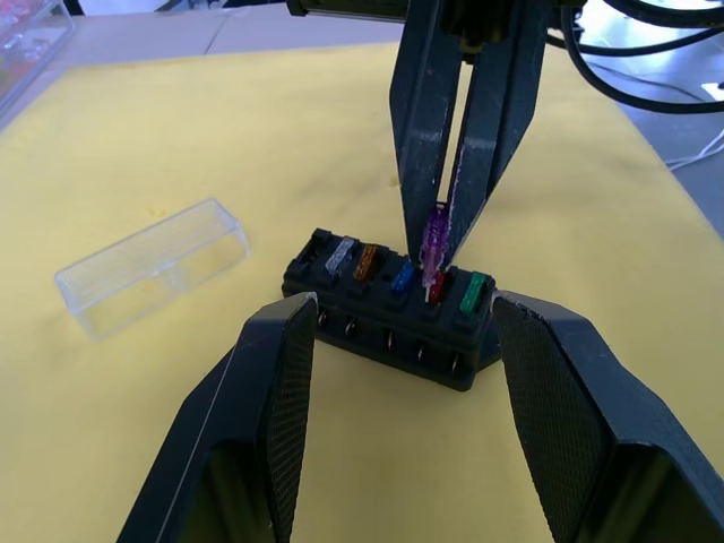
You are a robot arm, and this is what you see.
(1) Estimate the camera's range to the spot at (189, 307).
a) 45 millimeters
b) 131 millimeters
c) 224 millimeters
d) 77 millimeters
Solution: c
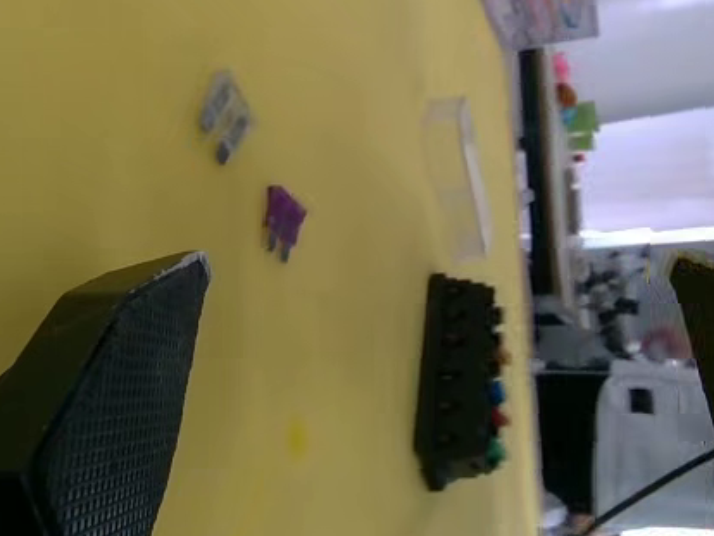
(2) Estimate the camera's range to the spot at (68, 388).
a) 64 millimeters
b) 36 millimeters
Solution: a
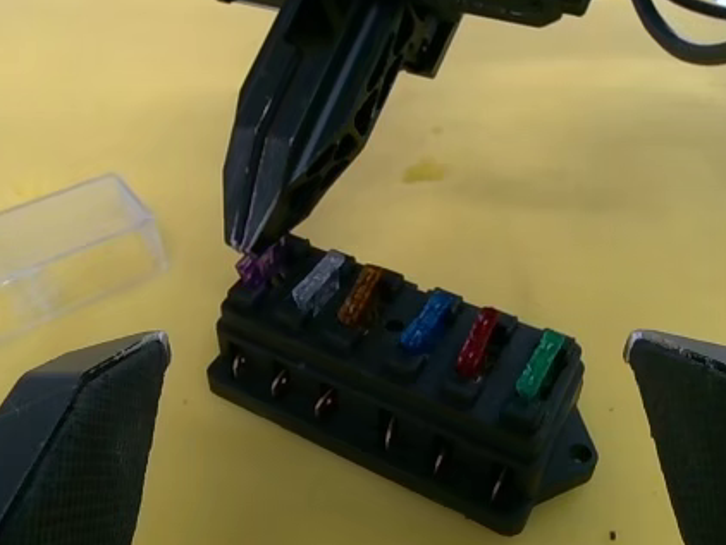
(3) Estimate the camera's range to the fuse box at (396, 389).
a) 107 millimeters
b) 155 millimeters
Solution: b
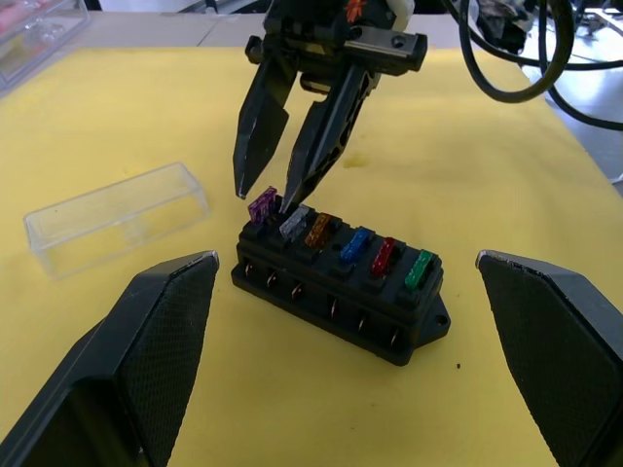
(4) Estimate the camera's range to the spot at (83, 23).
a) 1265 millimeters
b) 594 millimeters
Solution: b
